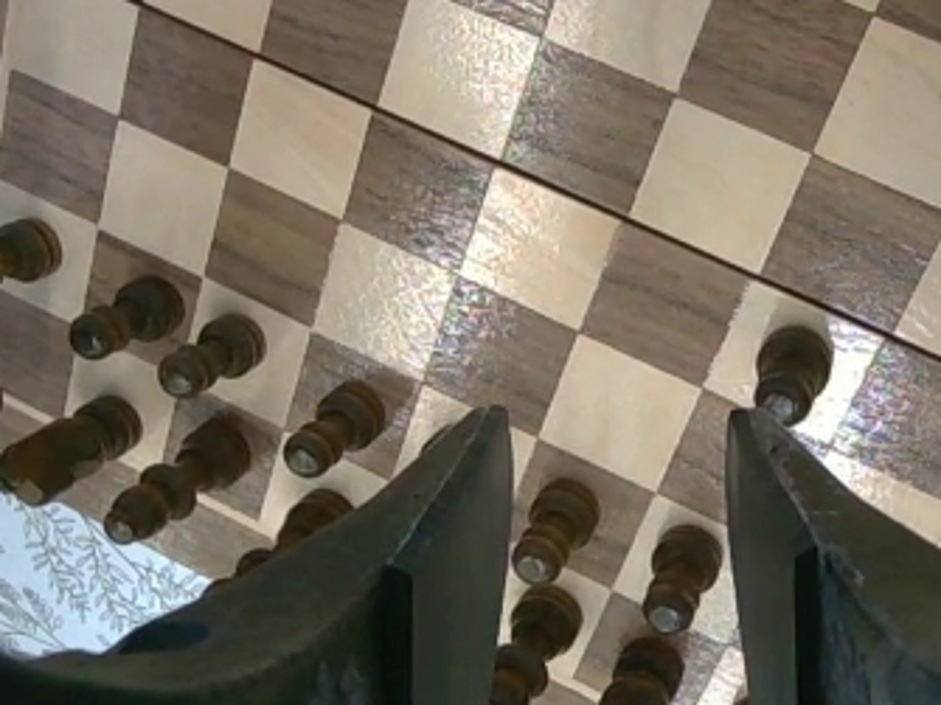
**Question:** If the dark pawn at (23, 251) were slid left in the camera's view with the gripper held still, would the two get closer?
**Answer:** no

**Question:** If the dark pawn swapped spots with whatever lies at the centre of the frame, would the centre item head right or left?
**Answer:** left

